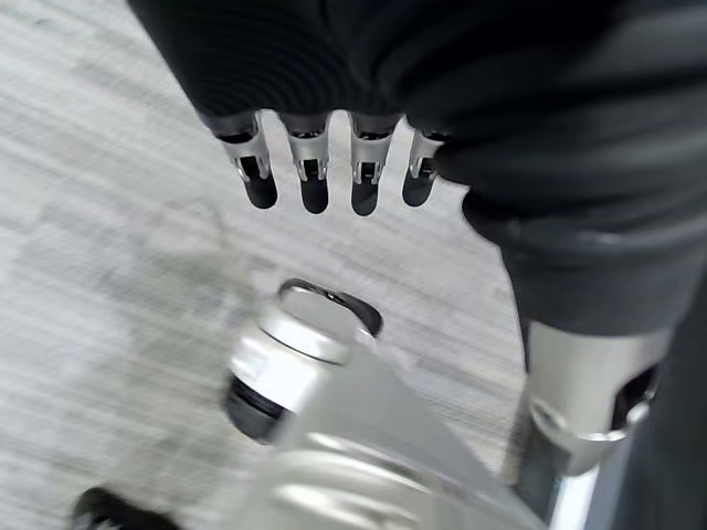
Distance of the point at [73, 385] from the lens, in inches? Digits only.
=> 20.3
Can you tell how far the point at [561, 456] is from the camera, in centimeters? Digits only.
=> 11.0
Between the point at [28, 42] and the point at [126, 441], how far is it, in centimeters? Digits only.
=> 65.3
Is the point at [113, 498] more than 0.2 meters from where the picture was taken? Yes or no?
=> yes
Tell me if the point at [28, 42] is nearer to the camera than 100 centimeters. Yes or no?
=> yes
